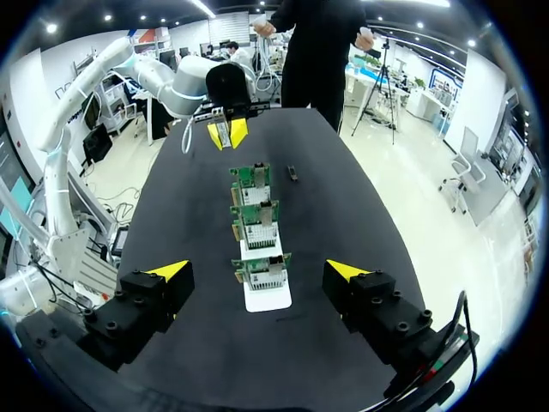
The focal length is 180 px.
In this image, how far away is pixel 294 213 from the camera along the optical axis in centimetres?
39.9

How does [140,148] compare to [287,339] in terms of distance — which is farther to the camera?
[140,148]

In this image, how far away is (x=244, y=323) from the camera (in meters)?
0.259

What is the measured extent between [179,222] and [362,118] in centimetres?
302.9

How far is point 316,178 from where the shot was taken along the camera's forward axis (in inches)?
18.25

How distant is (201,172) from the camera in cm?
50.4

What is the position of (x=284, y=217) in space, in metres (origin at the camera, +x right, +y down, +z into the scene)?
(0.042, 0.036, 0.394)

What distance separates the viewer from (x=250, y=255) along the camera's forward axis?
338 millimetres

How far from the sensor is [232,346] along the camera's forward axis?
23.1 cm

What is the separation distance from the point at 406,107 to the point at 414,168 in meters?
2.873

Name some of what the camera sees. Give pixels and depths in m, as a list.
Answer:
- grey network port [265,215]: 0.249 m

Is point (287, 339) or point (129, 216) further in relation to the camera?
point (129, 216)

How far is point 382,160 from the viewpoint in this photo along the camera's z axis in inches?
68.97

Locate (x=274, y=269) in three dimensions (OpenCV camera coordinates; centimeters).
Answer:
(1.2, 8.1, 20.6)

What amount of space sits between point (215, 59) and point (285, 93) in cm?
159.3

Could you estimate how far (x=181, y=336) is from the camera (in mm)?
235

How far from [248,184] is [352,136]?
226.3 cm

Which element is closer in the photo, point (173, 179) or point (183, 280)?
point (183, 280)
